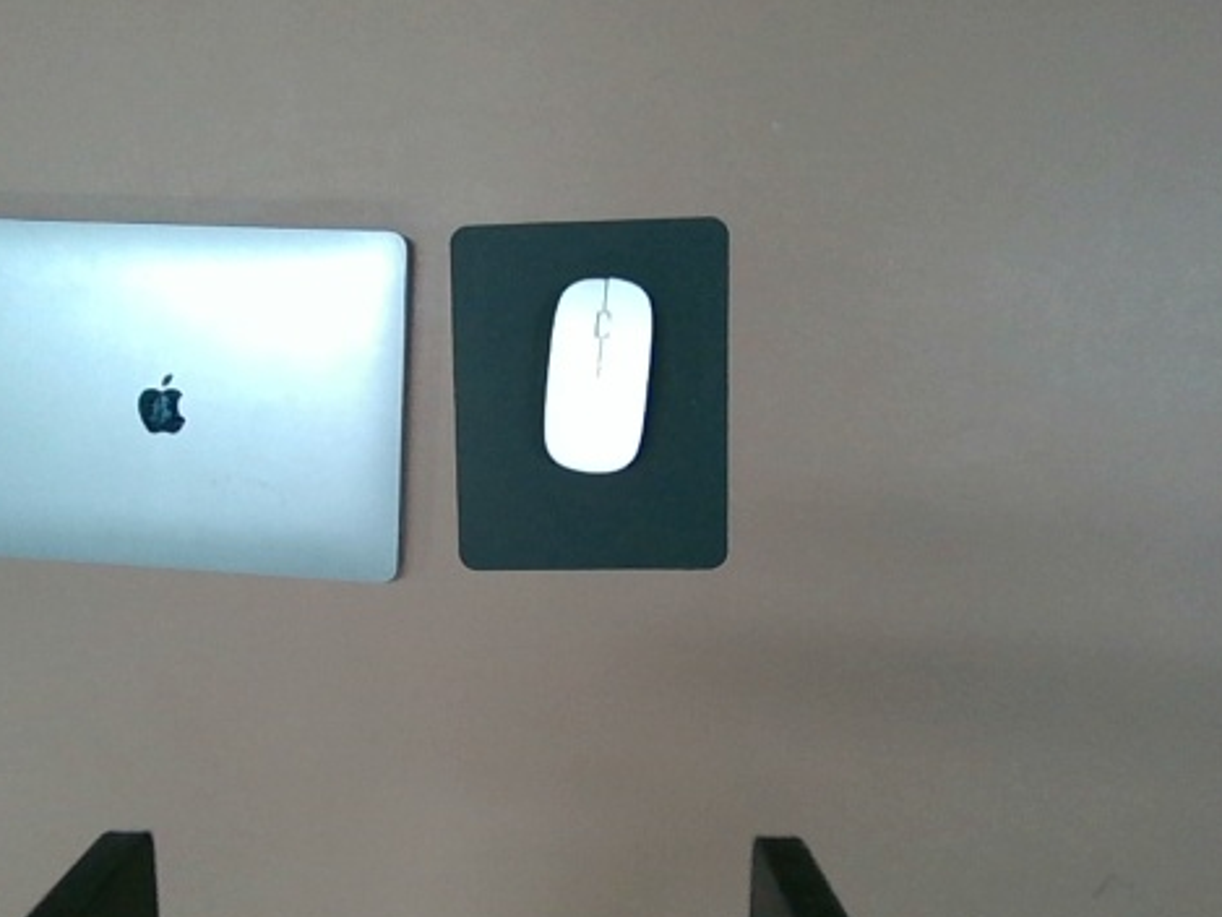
Prompt: What length does the white mouse have?
Response: 114 millimeters

Prompt: Check whether the white mouse measures more than 100 millimeters from side to side.
Response: no

